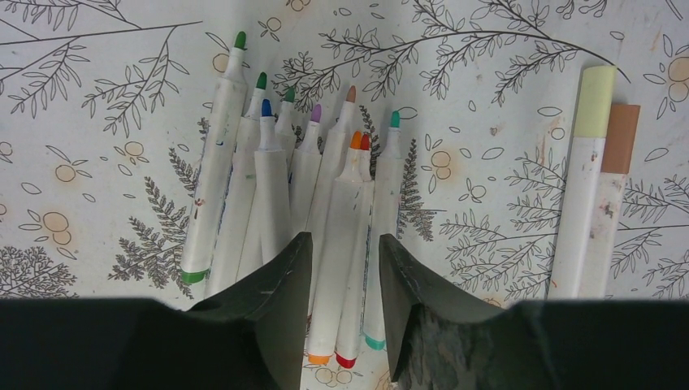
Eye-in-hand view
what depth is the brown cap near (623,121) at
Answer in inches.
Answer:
6.0
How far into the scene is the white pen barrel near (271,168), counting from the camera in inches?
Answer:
5.6
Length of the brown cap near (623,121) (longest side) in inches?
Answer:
1.2
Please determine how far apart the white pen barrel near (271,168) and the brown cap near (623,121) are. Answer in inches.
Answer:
6.1
